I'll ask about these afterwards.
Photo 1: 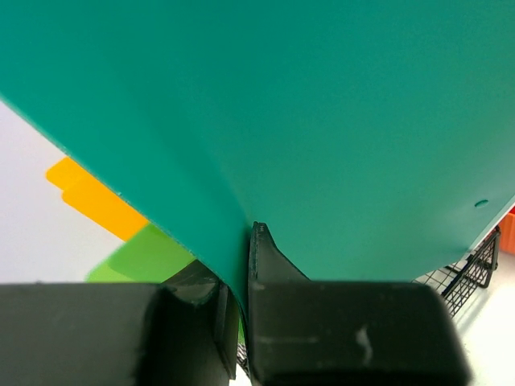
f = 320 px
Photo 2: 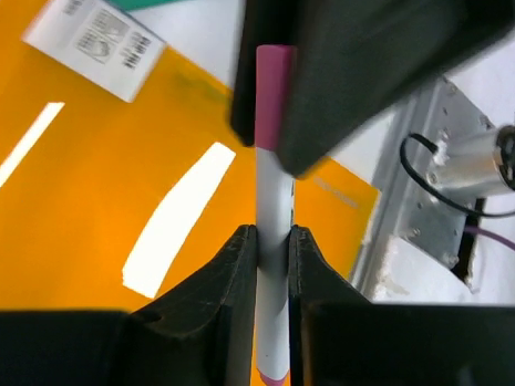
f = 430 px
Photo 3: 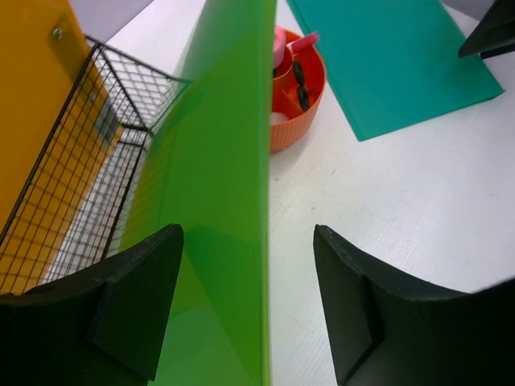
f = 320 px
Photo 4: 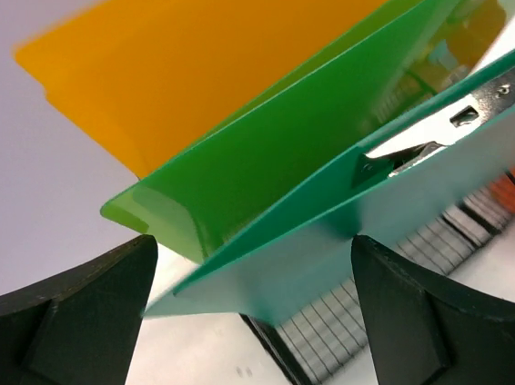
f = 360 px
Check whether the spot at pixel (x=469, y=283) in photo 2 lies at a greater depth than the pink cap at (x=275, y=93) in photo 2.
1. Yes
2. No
1.
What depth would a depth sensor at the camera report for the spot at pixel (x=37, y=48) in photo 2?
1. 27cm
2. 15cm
1.
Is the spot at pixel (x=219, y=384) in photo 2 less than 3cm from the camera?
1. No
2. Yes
1.
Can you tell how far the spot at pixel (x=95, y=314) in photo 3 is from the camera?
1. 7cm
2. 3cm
1.
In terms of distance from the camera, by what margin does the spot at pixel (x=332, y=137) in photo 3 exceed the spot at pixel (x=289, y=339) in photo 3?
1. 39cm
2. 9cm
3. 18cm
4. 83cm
2.
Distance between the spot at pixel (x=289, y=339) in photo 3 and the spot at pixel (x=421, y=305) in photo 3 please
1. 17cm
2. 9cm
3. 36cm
3.
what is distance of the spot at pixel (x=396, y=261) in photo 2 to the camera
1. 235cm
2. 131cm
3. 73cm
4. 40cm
4.
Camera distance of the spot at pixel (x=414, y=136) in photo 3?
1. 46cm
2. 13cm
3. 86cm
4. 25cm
1.
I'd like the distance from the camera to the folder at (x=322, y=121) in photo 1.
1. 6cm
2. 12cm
2.
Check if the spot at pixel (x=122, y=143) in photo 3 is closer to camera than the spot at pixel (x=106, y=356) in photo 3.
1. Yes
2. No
2.
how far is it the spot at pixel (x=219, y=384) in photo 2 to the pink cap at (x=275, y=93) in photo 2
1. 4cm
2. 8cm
2.
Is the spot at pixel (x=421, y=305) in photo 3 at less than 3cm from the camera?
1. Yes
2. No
2.
